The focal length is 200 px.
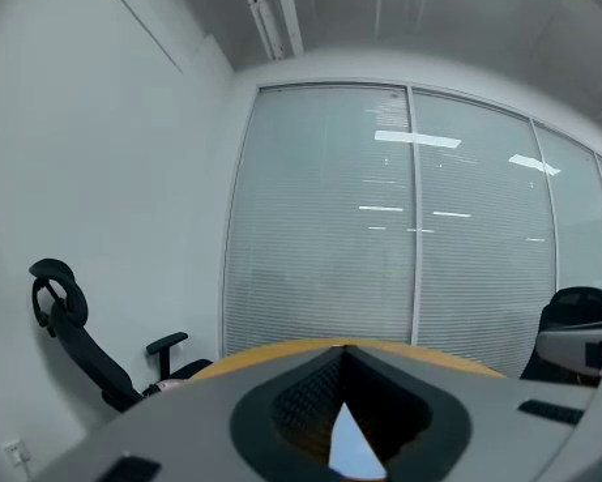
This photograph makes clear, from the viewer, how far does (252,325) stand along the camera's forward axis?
1048 millimetres

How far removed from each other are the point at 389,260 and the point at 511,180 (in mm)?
1013

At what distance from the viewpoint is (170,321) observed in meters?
0.997

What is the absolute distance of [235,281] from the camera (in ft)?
3.652

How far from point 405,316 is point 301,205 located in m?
0.824

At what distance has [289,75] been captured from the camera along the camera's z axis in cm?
124.9

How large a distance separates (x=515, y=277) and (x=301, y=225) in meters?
1.314

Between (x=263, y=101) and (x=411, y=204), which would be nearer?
(x=411, y=204)

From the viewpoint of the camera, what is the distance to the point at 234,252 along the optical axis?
1.142 meters

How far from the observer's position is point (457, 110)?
951mm

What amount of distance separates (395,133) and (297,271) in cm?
100.6

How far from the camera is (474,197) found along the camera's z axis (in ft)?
2.816

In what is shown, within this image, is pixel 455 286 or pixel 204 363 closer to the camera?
pixel 455 286

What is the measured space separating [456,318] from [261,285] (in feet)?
3.542

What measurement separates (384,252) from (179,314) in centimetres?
122.6

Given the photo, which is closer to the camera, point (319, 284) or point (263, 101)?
point (319, 284)

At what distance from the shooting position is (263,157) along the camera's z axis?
47.22 inches

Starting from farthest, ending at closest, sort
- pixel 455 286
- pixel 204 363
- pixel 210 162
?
pixel 210 162 → pixel 204 363 → pixel 455 286

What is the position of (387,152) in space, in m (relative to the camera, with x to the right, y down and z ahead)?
(0.487, -0.533, 1.032)

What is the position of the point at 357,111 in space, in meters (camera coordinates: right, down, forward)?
(0.329, -0.841, 1.113)

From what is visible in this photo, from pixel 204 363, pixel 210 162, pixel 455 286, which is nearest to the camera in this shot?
pixel 455 286

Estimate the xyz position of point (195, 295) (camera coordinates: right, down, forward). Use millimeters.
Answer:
(-635, 313, 1109)

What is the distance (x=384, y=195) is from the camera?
100.0 centimetres
